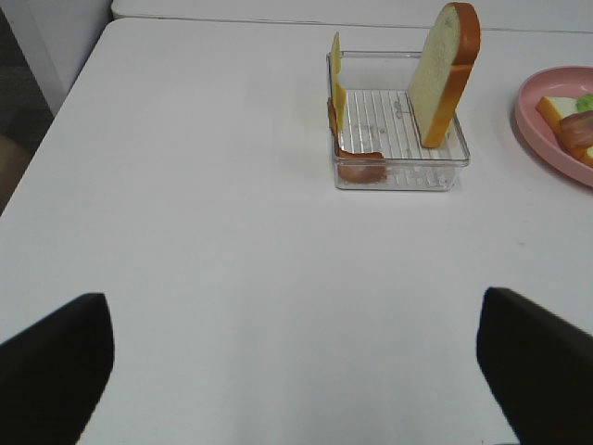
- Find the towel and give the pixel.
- This photo doesn't show any towel.
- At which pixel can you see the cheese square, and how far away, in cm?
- (335, 66), 51 centimeters
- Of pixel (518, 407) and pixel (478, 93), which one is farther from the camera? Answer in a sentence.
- Looking at pixel (478, 93) and pixel (518, 407), the one further back is pixel (478, 93).
